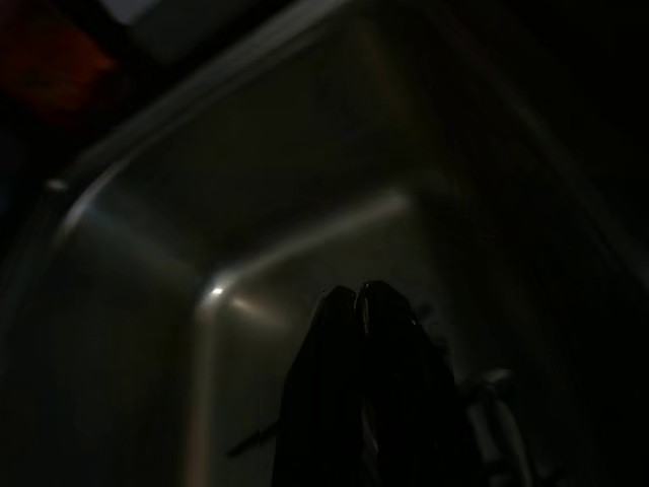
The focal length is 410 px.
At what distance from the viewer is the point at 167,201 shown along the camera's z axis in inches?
16.14

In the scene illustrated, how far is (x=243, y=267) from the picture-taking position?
0.476 m

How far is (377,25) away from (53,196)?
12.65 inches

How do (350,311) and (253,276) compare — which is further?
(253,276)

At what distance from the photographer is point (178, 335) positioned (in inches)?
17.74

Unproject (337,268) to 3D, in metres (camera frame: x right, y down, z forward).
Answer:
(0.010, 0.026, 0.426)

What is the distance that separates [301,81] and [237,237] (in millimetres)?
198

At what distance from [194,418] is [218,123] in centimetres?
29.0

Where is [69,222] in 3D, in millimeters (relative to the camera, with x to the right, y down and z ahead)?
(-233, -19, 370)

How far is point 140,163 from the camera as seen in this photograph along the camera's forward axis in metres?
0.381

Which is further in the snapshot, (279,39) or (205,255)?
(205,255)

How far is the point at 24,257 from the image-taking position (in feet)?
1.118

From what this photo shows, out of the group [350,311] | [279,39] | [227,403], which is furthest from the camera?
[227,403]

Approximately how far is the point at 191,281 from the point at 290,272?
0.117m

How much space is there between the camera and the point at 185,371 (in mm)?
436

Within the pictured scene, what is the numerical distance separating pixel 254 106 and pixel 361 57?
0.321ft

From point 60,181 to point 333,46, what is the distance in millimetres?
280

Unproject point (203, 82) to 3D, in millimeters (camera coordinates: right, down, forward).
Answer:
(-102, -133, 340)

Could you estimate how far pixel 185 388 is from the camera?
428 mm

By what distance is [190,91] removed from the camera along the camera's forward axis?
1.132 feet

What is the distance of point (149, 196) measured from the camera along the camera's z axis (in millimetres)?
400

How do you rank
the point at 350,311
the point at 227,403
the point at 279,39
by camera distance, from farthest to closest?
the point at 227,403 > the point at 279,39 > the point at 350,311
